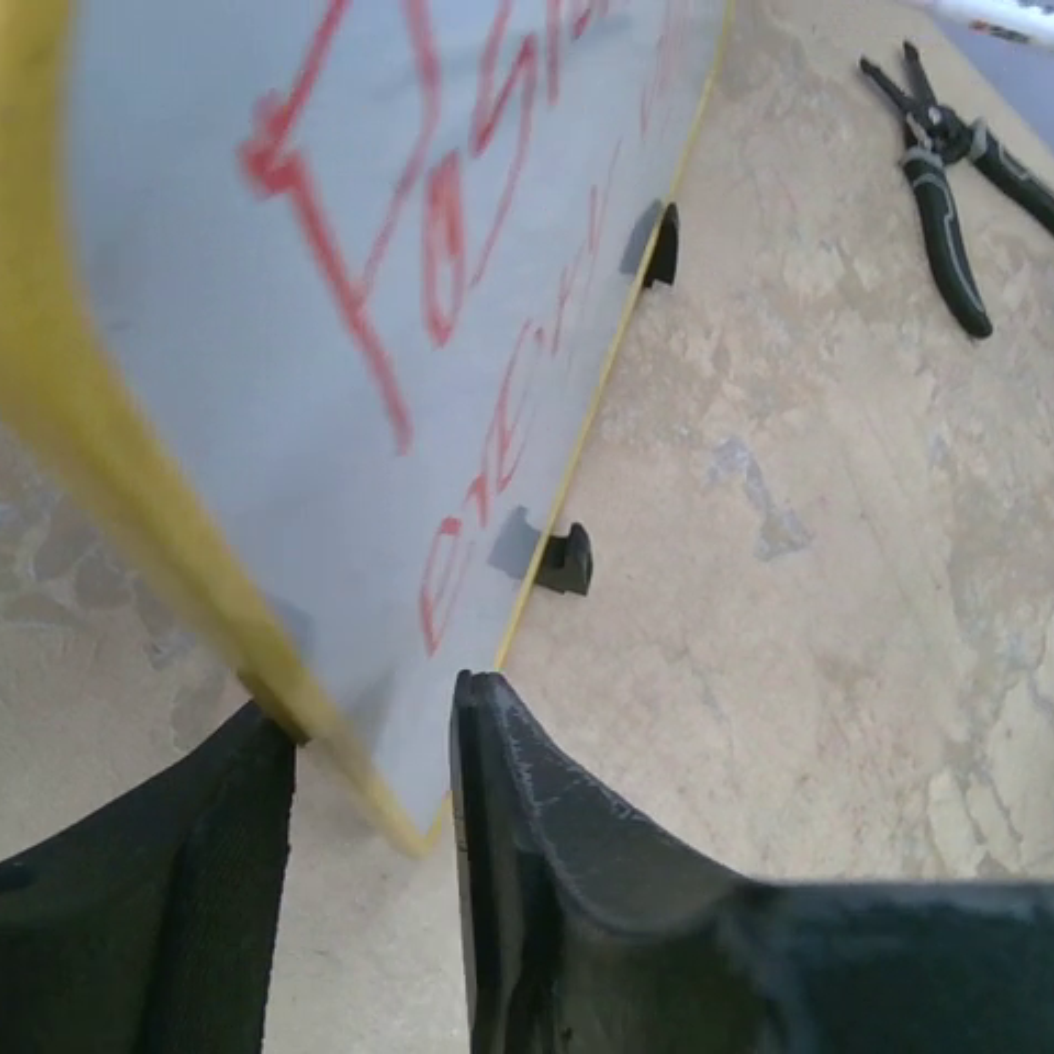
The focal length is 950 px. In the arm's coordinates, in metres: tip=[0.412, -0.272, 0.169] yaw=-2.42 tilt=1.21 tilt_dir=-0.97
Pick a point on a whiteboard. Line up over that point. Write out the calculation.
Whiteboard: at (20, 330)
Going straight down, the gripper lands at: (385, 691)
Gap right in the image ≈ -0.049 m
Gap up in the image ≈ 0.002 m
Image right, in the arm's axes = (cos(yaw), sin(yaw)) = (cos(-2.42), sin(-2.42)) = (-0.751, -0.661)
Image up, in the arm's axes = (-sin(yaw), cos(yaw)) = (0.661, -0.751)
Move = gap right · image right + gap up · image up = -0.049 · (-0.751, -0.661) + 0.002 · (0.661, -0.751) = (0.038, 0.031) m
Goal = tip + move = (0.412, -0.272) + (0.038, 0.031) = (0.450, -0.241) m
Distance to move = √(0.038² + 0.031²) = 0.049 m
Lined up before the move (within 0.02 m)? 0.049 ≥ 0.02, so no
